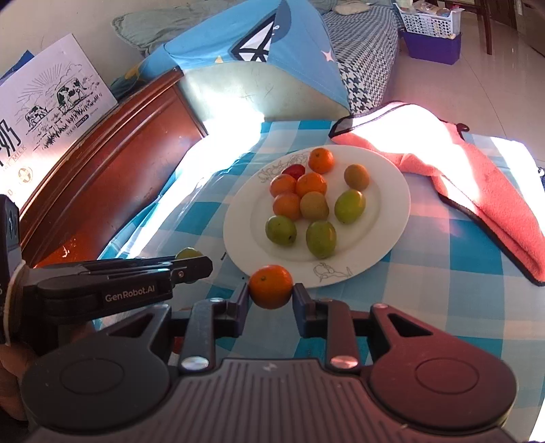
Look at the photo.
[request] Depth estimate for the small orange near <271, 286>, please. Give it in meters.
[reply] 0.128 m
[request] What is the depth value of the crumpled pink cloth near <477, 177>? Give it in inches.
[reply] 6.8 in
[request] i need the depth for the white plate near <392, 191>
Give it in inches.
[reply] 9.2 in
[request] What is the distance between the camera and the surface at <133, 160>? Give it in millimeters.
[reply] 397 mm
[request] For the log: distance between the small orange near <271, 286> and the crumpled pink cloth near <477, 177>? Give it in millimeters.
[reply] 211 mm
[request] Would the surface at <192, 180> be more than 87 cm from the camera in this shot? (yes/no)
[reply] No
